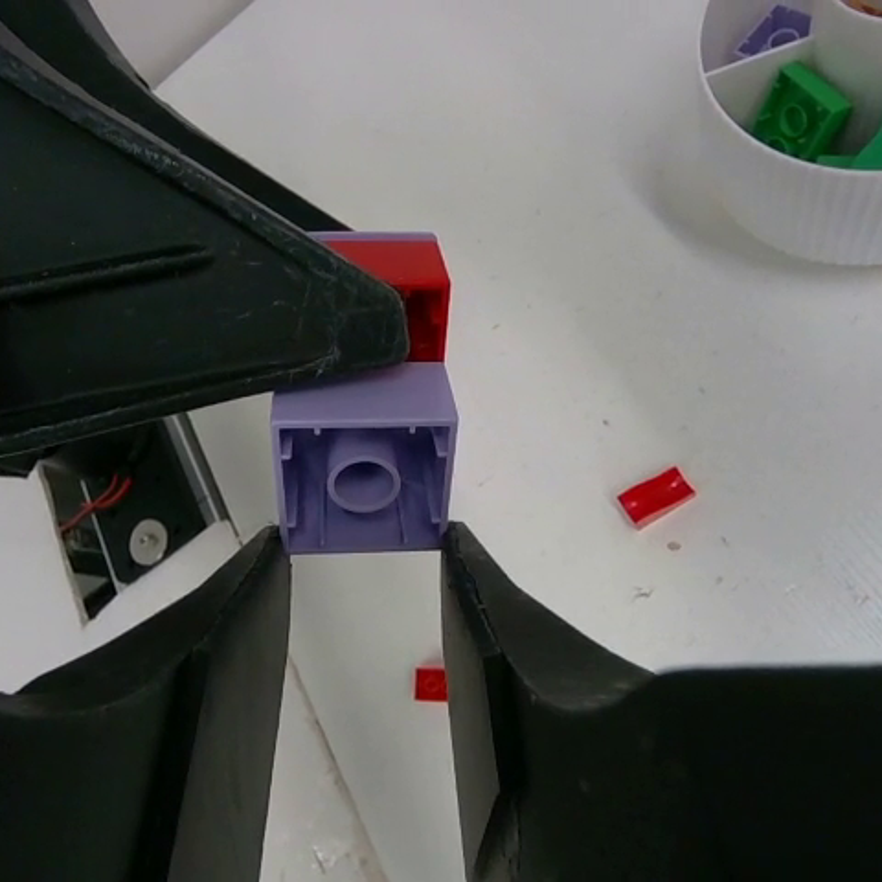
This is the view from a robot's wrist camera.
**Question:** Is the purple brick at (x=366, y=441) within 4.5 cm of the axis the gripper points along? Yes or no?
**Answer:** yes

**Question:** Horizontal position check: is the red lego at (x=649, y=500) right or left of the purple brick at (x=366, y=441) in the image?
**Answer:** right

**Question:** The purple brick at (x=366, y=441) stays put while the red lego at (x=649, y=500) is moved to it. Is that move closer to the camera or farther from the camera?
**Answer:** closer

